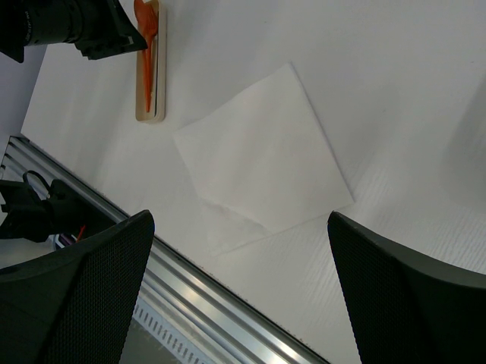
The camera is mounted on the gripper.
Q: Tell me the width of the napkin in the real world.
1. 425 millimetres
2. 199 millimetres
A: 2
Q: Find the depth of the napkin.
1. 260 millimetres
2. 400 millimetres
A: 2
